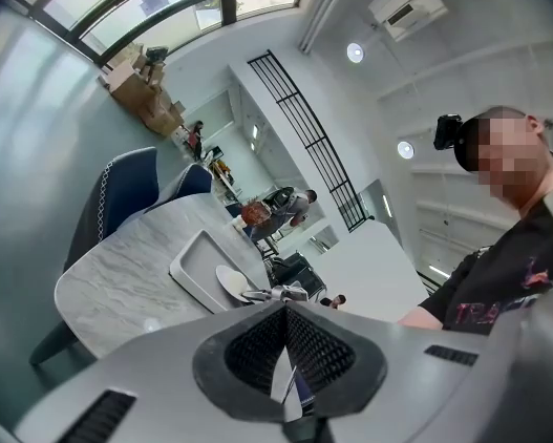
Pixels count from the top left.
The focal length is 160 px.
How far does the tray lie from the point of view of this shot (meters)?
0.38 m
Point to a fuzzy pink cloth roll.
Not in this picture
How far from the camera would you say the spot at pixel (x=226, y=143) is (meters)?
5.85 m
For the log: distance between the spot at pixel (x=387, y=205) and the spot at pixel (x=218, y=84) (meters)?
6.89 m
